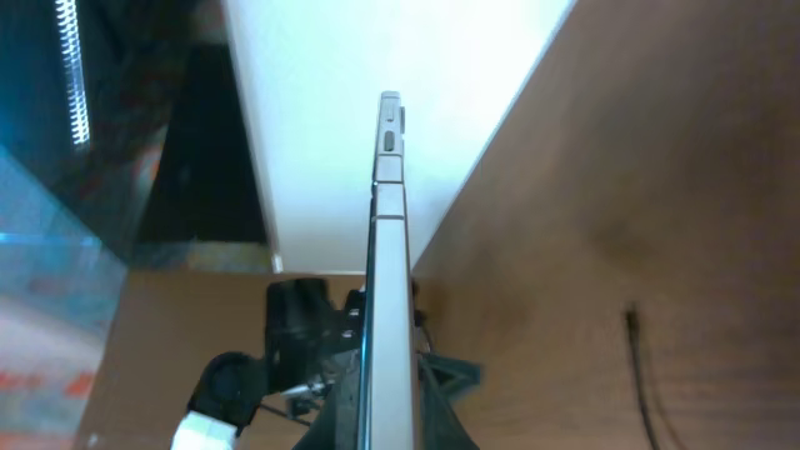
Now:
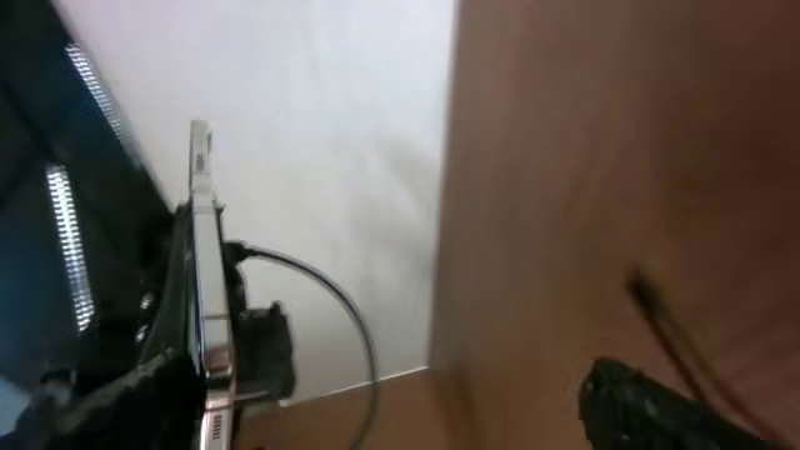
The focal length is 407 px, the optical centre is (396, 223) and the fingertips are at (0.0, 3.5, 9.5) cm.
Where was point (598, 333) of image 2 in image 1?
[586, 329]
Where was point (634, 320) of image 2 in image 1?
[617, 334]
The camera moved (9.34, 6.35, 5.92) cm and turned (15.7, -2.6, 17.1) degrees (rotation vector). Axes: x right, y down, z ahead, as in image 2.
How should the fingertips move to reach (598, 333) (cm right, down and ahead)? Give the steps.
Match in image 1: (586, 329)
Lens distortion: small
Without the rotation = (586, 329) rotated by (-15.7, 2.6, -17.1) degrees = (673, 388)
Parallax in x = 673 - 598 = 75 px
Pixels from centre = 673 - 396 = 277 px
Depth = (focal length * move right - pixels from centre * move ahead) / parallax = (407 * 9.34 - 277 * 5.92) / 75 = (3801.38 - 1639.84) / 75 = 2161.54 / 75 = 28.8 cm
Right of the camera = (x - centre x) * depth / focal length = (598 - 396) * 28.8 / 407 = 14.3 cm
Down from the camera = (y - centre y) * depth / focal length = (333 - 223) * 28.8 / 407 = 7.8 cm
Offset = (right, down, depth) - fingertips = (14.3, 7.8, 28.8) - (0.0, 3.5, 9.5) = (14.3, 4.3, 19.3) cm
Between the fingers? no
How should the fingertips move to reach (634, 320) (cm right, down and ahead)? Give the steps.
Match in image 1: (617, 334)
Lens distortion: small
Without the rotation = (617, 334) rotated by (-15.7, 2.6, -17.1) degrees = (709, 384)
Parallax in x = 709 - 634 = 75 px
Pixels from centre = 709 - 396 = 313 px
Depth = (focal length * move right - pixels from centre * move ahead) / parallax = (407 * 9.34 - 313 * 5.92) / 75 = (3801.38 - 1852.96) / 75 = 1948.42 / 75 = 26.0 cm
Right of the camera ≈ 15.4 cm
Down from the camera ≈ 6.3 cm
Offset = (right, down, depth) - fingertips = (15.4, 6.3, 26.0) - (0.0, 3.5, 9.5) = (15.4, 2.8, 16.5) cm
Between the fingers? no
